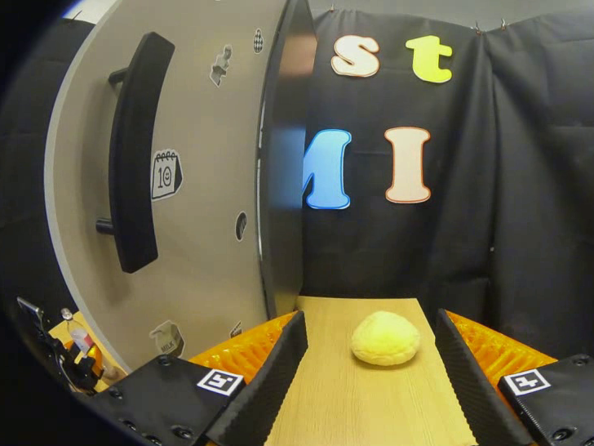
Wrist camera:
Operator: How far does the camera sit from the surface at (442, 25)? Round it. Answer in a sentence.
Robot: From the viewpoint of this photo, the surface at (442, 25) is 65 cm away.
Operator: What's the distance from my viewpoint to the surface at (230, 73)? Round it. Answer in a sentence.
Robot: Relative to the camera, the surface at (230, 73) sits at a depth of 24 cm.
Operator: Which is the far one, the surface at (353, 359) or the surface at (219, 260)? Answer in a sentence.
Robot: Between the surface at (353, 359) and the surface at (219, 260), the object deeper in the scene is the surface at (353, 359).
Operator: Estimate the distance from the camera to the surface at (374, 271). Round it. Answer in a sentence.
Robot: From the viewpoint of this photo, the surface at (374, 271) is 83 cm away.
